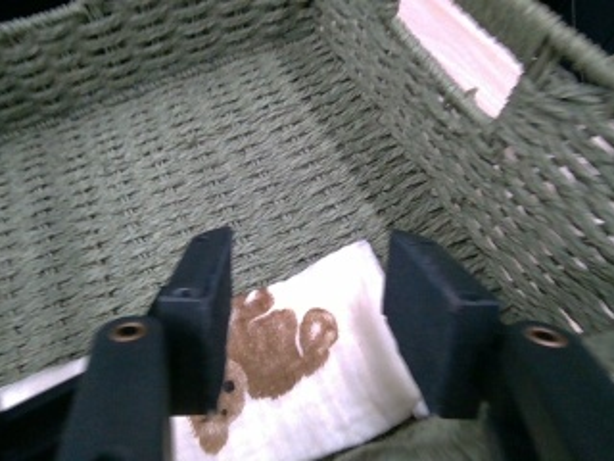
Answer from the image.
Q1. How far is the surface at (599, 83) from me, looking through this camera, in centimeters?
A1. 13.3

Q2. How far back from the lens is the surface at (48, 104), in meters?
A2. 0.253

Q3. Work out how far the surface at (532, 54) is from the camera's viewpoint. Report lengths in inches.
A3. 5.8

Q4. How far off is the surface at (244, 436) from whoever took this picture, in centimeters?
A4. 17.1

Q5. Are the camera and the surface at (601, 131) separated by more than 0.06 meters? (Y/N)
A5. Y

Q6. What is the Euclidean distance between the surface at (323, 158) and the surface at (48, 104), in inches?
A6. 7.1

